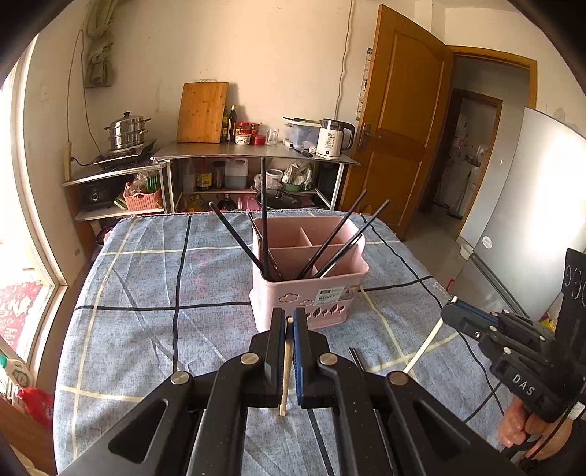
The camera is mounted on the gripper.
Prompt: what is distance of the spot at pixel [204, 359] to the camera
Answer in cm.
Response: 26 cm

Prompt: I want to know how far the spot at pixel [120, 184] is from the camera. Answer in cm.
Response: 103 cm

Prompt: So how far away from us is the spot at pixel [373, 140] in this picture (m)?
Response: 1.30 m

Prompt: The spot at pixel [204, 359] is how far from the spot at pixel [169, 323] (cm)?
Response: 8 cm

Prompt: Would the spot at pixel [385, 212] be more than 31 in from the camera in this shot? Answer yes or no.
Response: yes

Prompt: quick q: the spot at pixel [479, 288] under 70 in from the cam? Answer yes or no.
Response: yes

